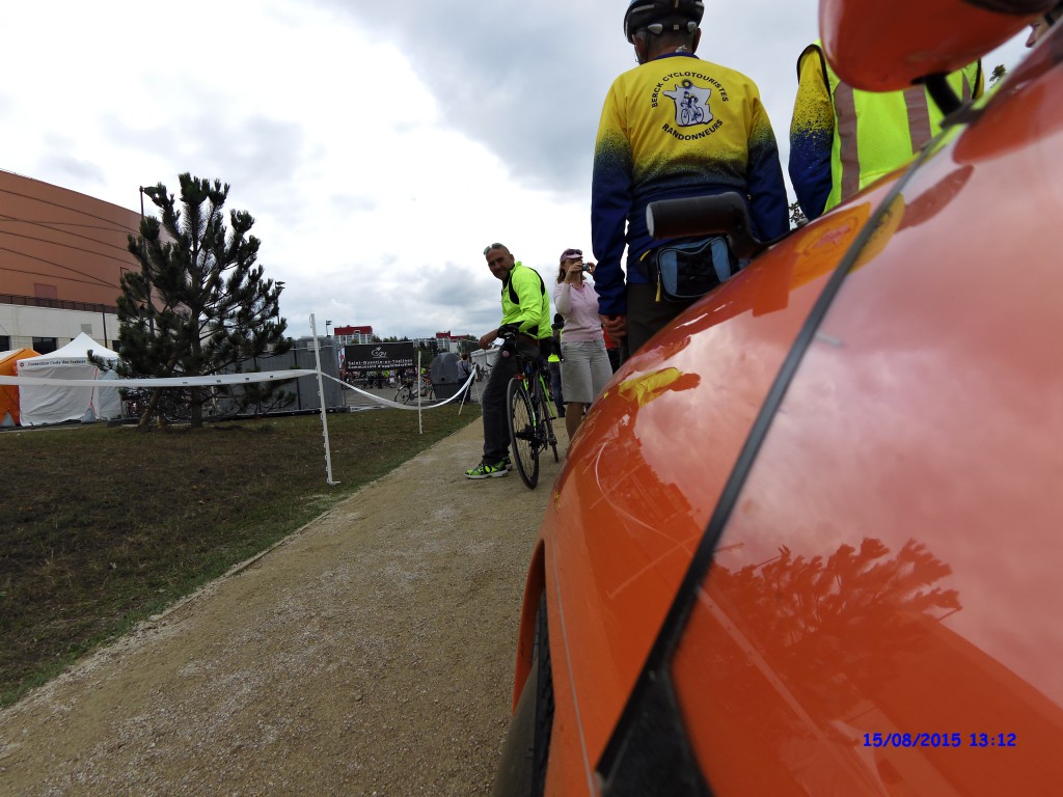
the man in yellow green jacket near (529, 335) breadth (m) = 0.42
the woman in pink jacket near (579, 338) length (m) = 1.36
